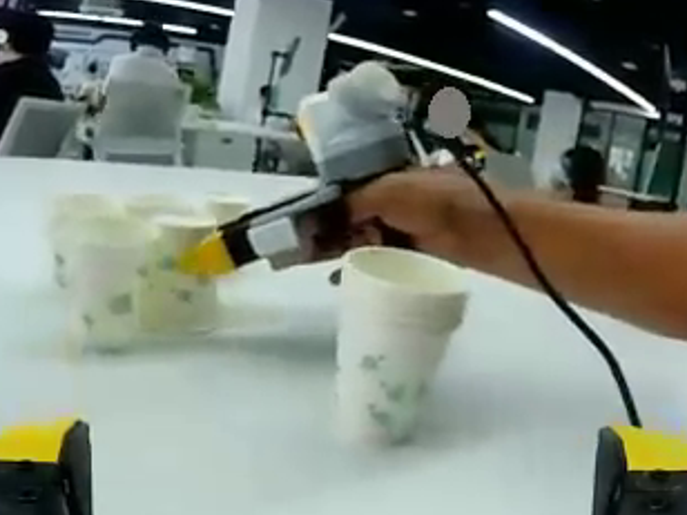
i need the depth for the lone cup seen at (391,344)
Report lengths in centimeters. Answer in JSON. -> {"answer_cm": 24.0}
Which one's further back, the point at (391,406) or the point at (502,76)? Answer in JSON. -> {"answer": "point at (502,76)"}
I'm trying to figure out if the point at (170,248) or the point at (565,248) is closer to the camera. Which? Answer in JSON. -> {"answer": "point at (565,248)"}
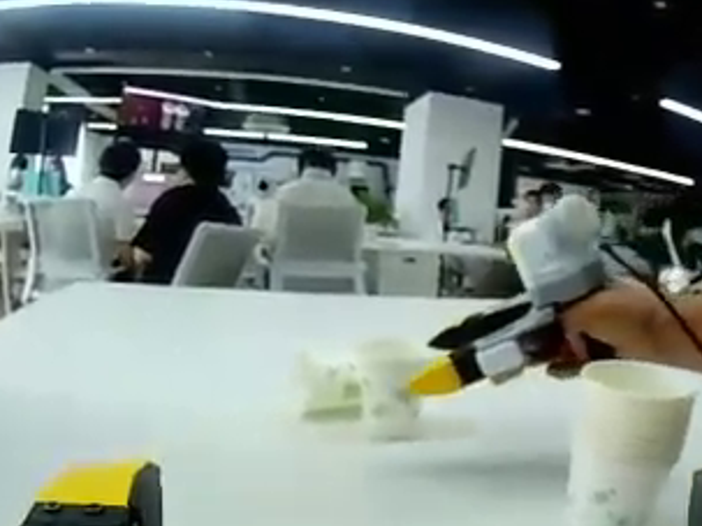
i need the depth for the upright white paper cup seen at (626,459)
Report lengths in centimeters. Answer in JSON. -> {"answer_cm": 22.0}
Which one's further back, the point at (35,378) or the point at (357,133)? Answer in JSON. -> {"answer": "point at (357,133)"}
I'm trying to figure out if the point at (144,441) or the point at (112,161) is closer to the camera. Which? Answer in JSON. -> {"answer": "point at (144,441)"}
